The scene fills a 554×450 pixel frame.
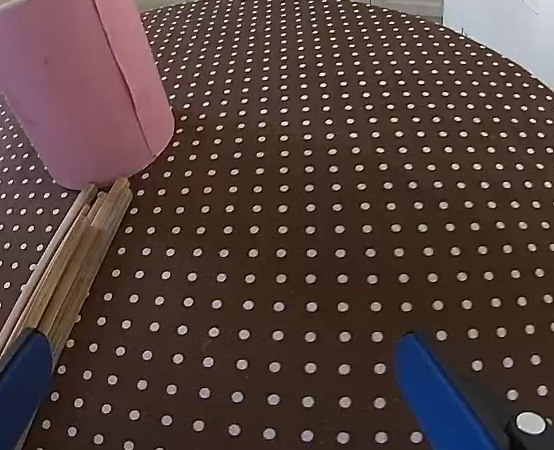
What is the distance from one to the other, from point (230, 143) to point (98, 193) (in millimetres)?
74

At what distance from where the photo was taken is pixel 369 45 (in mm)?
267

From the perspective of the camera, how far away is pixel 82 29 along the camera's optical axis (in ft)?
0.500

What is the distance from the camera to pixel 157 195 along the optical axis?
20.1cm

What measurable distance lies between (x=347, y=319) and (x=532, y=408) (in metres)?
0.076

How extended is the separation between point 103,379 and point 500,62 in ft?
0.934

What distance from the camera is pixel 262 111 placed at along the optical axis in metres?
0.234

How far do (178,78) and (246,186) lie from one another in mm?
118

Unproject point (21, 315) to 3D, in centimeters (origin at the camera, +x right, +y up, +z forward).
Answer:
(-10.6, -3.9, 15.5)

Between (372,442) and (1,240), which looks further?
(1,240)

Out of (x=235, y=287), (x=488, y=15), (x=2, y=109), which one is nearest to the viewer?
(x=235, y=287)

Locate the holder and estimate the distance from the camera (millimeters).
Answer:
(78,78), 166 millimeters

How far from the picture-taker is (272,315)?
15.5cm

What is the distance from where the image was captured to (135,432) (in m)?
0.130

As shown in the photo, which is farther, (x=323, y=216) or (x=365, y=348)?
(x=323, y=216)

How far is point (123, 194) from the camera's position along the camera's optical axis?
19.6 cm

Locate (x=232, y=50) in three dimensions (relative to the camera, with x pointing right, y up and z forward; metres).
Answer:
(-0.029, 0.122, 0.285)

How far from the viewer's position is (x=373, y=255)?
0.168m
